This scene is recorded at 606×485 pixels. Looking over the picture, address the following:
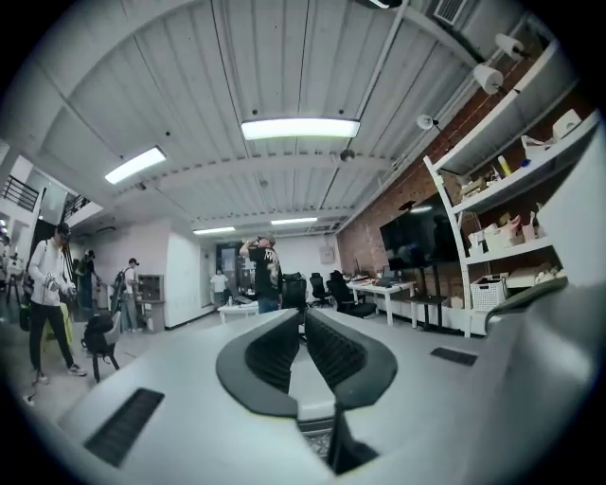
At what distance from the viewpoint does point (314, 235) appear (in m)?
5.084

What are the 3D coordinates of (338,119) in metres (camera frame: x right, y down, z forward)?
(0.355, -1.161, 1.099)

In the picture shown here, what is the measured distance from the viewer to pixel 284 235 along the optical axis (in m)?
4.856

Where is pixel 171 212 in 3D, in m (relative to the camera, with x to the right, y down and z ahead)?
(-3.207, -0.714, 2.797)

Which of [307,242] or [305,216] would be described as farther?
[307,242]

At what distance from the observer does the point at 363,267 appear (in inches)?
139.77

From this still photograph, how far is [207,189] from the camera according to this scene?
2.411 meters

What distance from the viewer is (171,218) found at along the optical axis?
111.13 inches

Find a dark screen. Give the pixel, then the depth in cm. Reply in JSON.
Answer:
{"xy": [420, 241], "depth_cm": 136.9}

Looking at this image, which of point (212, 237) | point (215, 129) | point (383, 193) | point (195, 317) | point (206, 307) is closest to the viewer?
point (215, 129)

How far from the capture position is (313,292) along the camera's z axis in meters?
4.511

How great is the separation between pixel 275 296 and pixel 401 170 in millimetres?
2564

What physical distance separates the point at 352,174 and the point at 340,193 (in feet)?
2.259

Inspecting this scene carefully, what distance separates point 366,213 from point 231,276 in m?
4.661

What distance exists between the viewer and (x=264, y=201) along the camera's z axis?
3170mm

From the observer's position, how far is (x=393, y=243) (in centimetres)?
183.3

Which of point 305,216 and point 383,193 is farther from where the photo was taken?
point 305,216

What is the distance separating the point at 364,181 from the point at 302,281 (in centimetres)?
238.5
